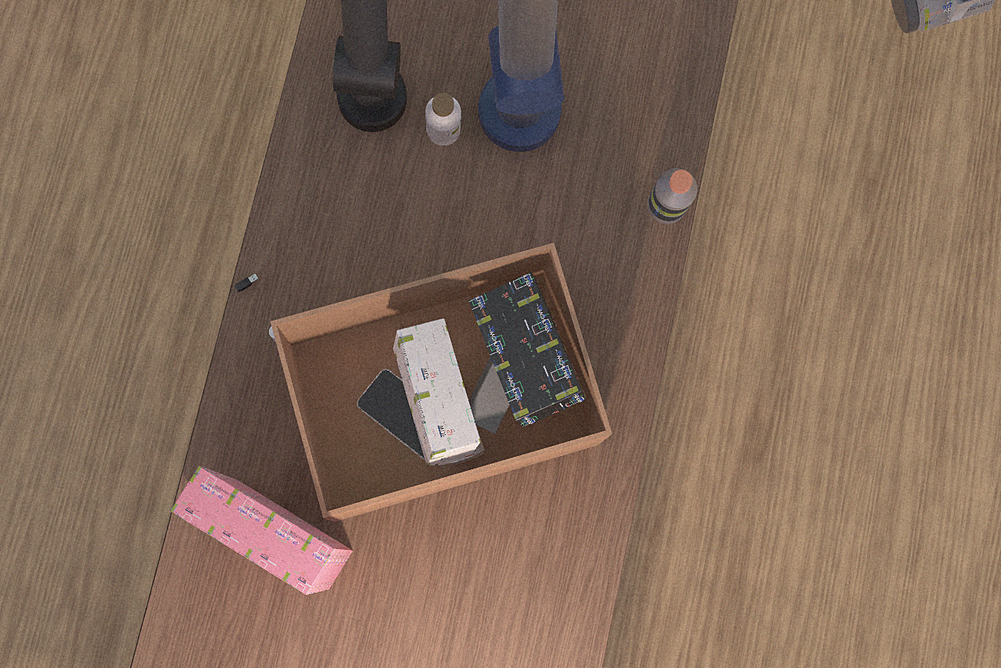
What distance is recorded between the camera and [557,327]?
6.164 feet

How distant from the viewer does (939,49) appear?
9.435ft

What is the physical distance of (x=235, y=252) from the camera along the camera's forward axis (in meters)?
2.743

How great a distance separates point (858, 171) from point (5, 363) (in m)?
1.813

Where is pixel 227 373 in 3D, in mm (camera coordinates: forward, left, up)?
(1859, 382, -55)

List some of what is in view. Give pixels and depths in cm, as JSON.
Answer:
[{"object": "box", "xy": [435, 392], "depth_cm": 165.6}]

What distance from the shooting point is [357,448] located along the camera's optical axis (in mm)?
1845

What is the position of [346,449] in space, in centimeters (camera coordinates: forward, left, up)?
(184.5, 21.3, -16.0)

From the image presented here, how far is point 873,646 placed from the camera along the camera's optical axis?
2.657 m

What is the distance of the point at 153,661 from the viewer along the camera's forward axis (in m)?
1.790

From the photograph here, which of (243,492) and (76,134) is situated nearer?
(243,492)

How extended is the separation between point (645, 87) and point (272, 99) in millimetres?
1103

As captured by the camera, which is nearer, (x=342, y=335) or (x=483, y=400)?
(x=483, y=400)

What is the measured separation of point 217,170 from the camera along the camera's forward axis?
2.770 m

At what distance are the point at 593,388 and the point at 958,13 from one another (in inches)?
24.95

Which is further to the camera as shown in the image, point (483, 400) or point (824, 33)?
point (824, 33)

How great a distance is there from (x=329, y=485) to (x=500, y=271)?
380 millimetres

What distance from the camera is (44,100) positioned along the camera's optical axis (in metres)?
2.782
